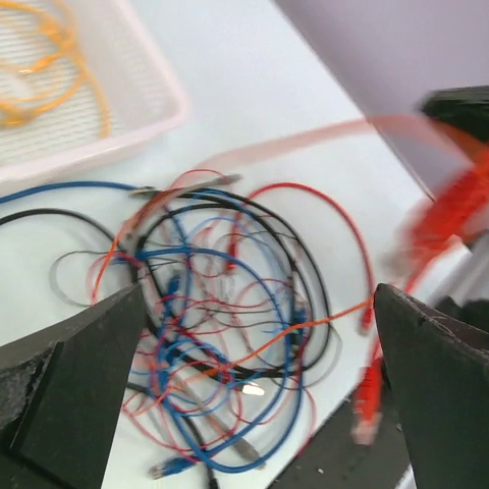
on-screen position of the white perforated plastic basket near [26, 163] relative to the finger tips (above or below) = Above.
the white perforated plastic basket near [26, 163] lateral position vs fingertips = Left: 0.205 metres.
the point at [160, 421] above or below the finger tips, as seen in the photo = Below.
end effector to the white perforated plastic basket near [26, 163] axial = 0.199 metres.
